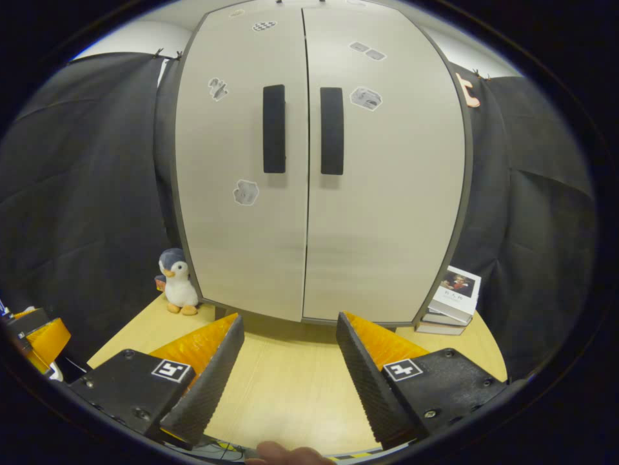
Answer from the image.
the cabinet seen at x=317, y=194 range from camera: 296 millimetres
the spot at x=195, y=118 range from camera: 270 millimetres
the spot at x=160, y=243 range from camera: 918 millimetres
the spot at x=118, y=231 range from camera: 689 millimetres
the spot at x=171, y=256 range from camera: 520 millimetres
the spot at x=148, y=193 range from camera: 811 millimetres
